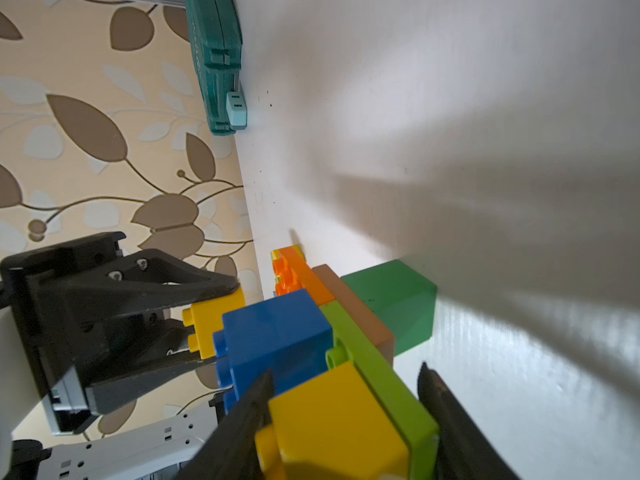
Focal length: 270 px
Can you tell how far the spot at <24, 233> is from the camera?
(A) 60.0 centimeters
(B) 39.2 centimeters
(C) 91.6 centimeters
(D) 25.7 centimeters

A

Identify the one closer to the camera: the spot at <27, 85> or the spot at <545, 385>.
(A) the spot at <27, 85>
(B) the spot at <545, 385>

B

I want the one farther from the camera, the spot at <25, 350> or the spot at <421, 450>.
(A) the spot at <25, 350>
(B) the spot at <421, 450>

A

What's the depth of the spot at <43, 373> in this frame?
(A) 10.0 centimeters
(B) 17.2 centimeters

B

